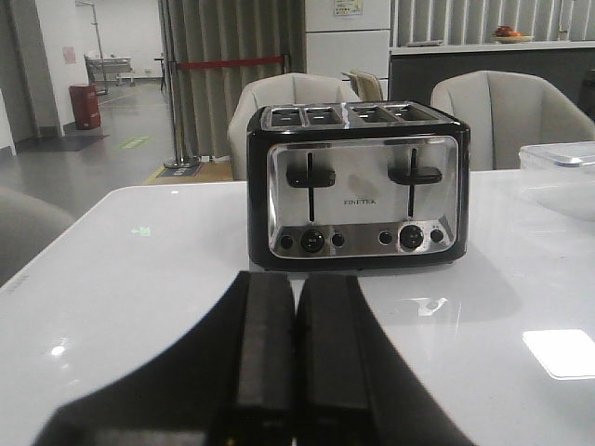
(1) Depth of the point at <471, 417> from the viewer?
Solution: ~0.338 metres.
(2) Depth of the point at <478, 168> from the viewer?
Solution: ~1.371 metres.
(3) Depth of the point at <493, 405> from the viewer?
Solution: ~0.348 metres.
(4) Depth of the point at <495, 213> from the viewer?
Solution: ~0.723 metres.
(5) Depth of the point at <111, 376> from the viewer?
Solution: ~0.394 metres.
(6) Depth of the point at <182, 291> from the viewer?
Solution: ~0.527 metres.
